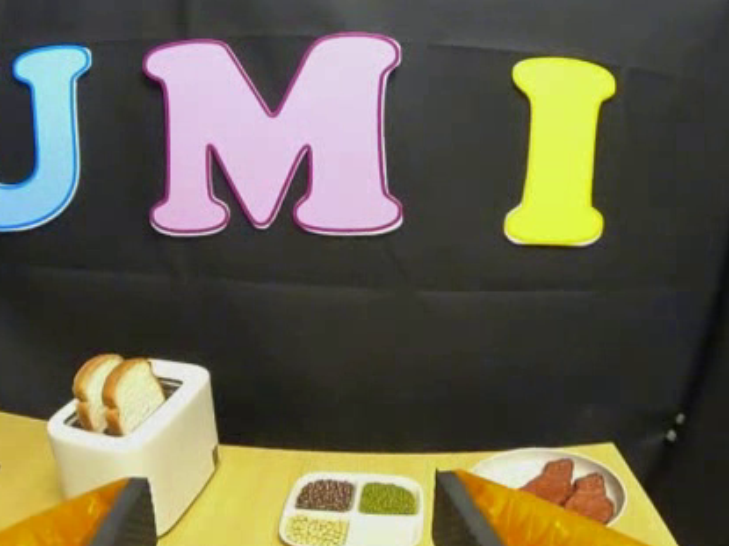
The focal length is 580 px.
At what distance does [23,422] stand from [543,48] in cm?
101.1

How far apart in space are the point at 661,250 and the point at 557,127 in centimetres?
28.5

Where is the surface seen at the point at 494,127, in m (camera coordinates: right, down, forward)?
(0.188, -0.228, 0.754)

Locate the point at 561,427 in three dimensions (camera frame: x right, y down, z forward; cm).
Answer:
(33.9, 29.8, 88.3)

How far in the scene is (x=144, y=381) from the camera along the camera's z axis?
0.562 metres

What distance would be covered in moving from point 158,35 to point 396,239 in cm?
47.2

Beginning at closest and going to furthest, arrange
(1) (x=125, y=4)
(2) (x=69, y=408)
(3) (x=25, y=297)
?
(2) (x=69, y=408), (1) (x=125, y=4), (3) (x=25, y=297)

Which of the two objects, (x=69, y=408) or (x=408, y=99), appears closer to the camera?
(x=69, y=408)

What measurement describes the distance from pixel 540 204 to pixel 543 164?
0.066 metres

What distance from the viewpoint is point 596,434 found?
0.894 m

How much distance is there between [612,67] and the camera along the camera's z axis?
0.741 m

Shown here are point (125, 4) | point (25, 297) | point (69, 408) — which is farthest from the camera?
point (25, 297)

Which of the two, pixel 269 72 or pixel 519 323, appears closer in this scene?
pixel 269 72

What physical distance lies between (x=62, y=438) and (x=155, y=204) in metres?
0.407

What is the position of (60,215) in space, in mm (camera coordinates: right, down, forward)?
(-450, -94, 745)

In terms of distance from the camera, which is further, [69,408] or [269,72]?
[269,72]

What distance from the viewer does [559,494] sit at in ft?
1.947

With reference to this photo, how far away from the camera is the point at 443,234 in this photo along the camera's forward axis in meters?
0.787

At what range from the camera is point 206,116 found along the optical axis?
0.726 metres

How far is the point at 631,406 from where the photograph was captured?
885 millimetres

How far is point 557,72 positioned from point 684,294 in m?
0.458

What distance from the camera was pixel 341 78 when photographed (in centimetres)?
72.4

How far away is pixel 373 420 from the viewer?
855 mm
